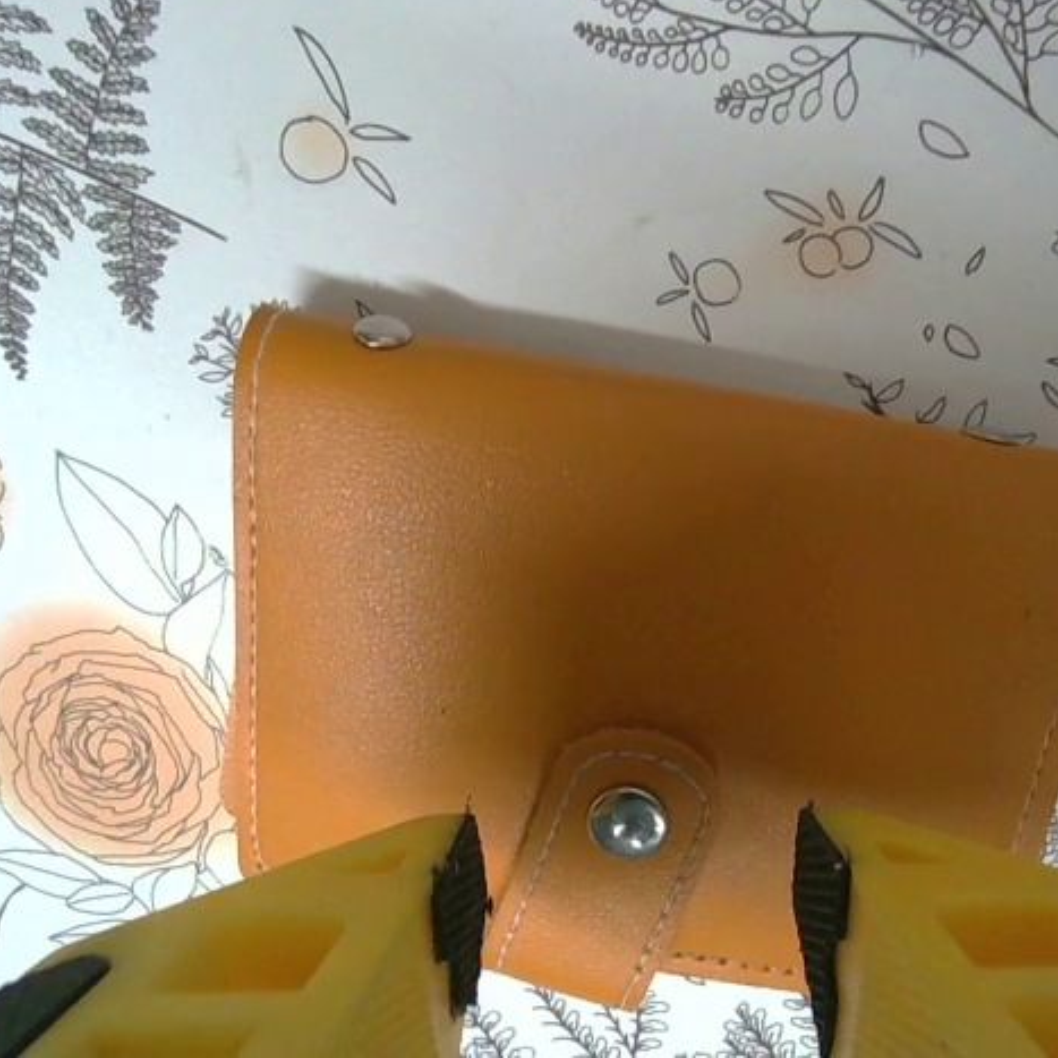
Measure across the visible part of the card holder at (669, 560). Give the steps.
Physical size ≈ 7.6 cm
Edge pixels: (587, 998), (697, 387)
Size in the image = √((697 - 587)² + (998 - 387)²) = 621 px
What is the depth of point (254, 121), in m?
0.108
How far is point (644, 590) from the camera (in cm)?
9.7
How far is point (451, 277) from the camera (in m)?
0.111
